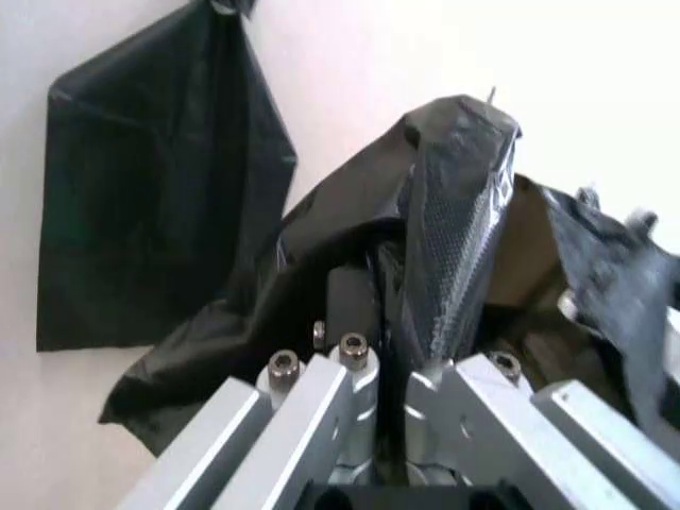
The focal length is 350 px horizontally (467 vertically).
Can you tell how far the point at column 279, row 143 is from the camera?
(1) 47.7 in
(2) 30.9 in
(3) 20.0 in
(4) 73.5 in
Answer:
3
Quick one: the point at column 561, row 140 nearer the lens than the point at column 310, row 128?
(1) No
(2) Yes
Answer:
1
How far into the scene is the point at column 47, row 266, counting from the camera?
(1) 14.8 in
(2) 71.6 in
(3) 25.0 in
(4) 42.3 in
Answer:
1
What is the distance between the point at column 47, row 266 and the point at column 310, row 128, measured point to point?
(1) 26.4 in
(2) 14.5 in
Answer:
2
